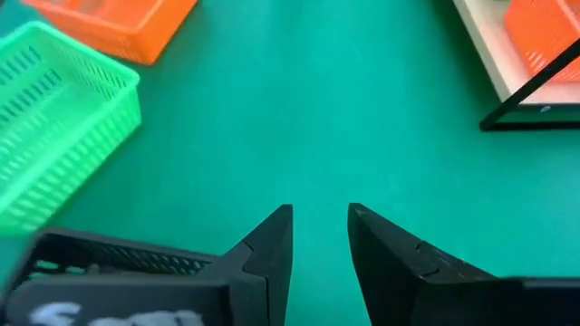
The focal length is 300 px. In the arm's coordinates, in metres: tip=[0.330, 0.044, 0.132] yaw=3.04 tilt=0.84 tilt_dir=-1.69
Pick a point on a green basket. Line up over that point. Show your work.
Green basket: at (71, 113)
Where the gripper would land: (301, 271)
Gap right in the image ≈ -0.217 m
Gap up in the image ≈ 0.138 m
Image right, in the arm's axes = (cos(yaw), sin(yaw)) = (cos(3.04), sin(3.04)) = (-0.995, 0.101)
Image up, in the arm's axes = (-sin(yaw), cos(yaw)) = (-0.101, -0.995)
Move = gap right · image right + gap up · image up = -0.217 · (-0.995, 0.101) + 0.138 · (-0.101, -0.995) = (0.202, -0.159) m
Goal = tip + move = (0.330, 0.044) + (0.202, -0.159) = (0.532, -0.115) m
Length of the move = √(0.202² + (-0.159)²) = 0.257 m
Already lined up (within 0.02 m)? 0.257 ≥ 0.02, so no
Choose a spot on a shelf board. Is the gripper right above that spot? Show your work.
Shelf board: at (490, 14)
Where the gripper would land: (301, 271)
Gap right in the image ≈ 0.208 m
Gap up in the image ≈ 0.258 m
Image right, in the arm's axes = (cos(yaw), sin(yaw)) = (cos(3.04), sin(3.04)) = (-0.995, 0.101)
Image up, in the arm's axes = (-sin(yaw), cos(yaw)) = (-0.101, -0.995)
Move = gap right · image right + gap up · image up = 0.208 · (-0.995, 0.101) + 0.258 · (-0.101, -0.995) = (-0.233, -0.236) m
Goal = tip + move = (0.330, 0.044) + (-0.233, -0.236) = (0.097, -0.192) m
Length of the move = √((-0.233)² + (-0.236)²) = 0.332 m
Lined up (within 0.02 m)? 0.332 ≥ 0.02, so no
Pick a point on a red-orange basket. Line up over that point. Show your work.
Red-orange basket: at (542, 22)
Where the gripper would land: (301, 271)
Gap right in the image ≈ 0.212 m
Gap up in the image ≈ 0.198 m
Image right, in the arm's axes = (cos(yaw), sin(yaw)) = (cos(3.04), sin(3.04)) = (-0.995, 0.101)
Image up, in the arm's axes = (-sin(yaw), cos(yaw)) = (-0.101, -0.995)
Move = gap right · image right + gap up · image up = 0.212 · (-0.995, 0.101) + 0.198 · (-0.101, -0.995) = (-0.231, -0.176) m
Goal = tip + move = (0.330, 0.044) + (-0.231, -0.176) = (0.099, -0.132) m
Length of the move = √((-0.231)² + (-0.176)²) = 0.290 m
Already lined up (within 0.02 m)? 0.290 ≥ 0.02, so no
